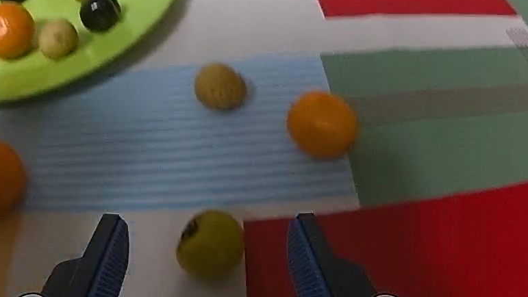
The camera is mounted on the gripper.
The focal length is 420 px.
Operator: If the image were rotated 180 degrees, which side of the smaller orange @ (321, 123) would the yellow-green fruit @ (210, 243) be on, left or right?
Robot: right
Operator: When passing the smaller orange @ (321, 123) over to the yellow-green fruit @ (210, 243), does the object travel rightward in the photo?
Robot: no
